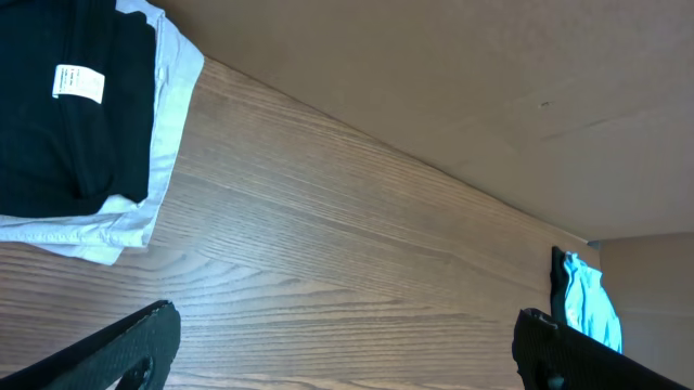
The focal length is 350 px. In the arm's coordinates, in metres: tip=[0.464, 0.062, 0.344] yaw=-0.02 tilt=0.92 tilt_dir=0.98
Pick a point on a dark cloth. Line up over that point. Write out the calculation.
Dark cloth: at (73, 140)
Going straight down, the gripper lands at: (153, 301)
Error right in the picture ≈ -0.088 m
Error up in the picture ≈ 0.120 m
Picture right, in the arm's axes = (cos(yaw), sin(yaw)) = (cos(-0.02), sin(-0.02)) = (1.000, -0.020)
Picture up, in the arm's axes = (-sin(yaw), cos(yaw)) = (0.020, 1.000)
Move = error right · picture right + error up · picture up = -0.088 · (1.000, -0.020) + 0.120 · (0.020, 1.000) = (-0.086, 0.122) m
Goal = tip + move = (0.464, 0.062) + (-0.086, 0.122) = (0.378, 0.184) m
Length of the move = √((-0.086)² + 0.122²) = 0.149 m
Lined up before the move (within 0.02 m)? 0.149 ≥ 0.02, so no
